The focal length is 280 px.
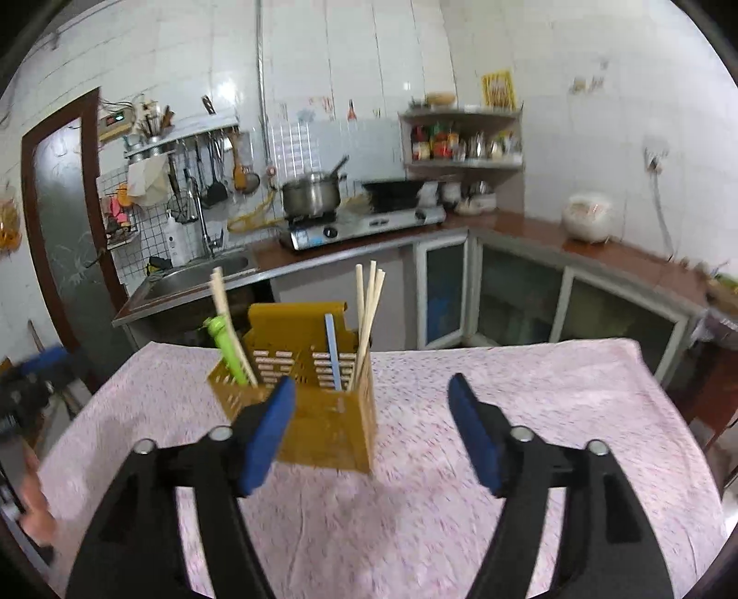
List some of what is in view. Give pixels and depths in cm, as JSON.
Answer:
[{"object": "pink patterned cloth", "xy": [531, 392], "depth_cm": 33.7}, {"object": "golden slotted utensil holder", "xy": [323, 406], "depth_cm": 22.6}, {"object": "blue-handled utensil", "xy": [333, 350], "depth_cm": 28.1}, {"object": "green frog-handled utensil", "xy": [226, 346], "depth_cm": 26.1}]

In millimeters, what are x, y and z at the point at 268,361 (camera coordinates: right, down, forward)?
(-117, 69, 309)

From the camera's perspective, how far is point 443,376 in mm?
396

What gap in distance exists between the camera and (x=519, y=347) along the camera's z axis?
428 millimetres

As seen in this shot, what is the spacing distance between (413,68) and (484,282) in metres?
1.468

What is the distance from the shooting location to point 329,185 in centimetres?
107.4

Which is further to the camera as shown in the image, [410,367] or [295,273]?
[295,273]

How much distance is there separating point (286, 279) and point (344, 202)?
0.708 meters

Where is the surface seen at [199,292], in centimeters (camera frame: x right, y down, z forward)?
(-55.0, -3.1, 79.9)

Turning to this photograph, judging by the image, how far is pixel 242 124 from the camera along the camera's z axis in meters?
1.110

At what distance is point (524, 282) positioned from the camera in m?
1.103

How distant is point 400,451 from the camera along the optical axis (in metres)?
0.293

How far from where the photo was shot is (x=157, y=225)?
1.090 m

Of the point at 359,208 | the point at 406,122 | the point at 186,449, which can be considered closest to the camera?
the point at 186,449

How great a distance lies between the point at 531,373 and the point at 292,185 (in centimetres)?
104.2

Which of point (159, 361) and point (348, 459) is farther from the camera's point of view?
point (159, 361)

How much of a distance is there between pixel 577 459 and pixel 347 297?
1.116 m

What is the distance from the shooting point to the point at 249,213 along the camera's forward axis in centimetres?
128.9
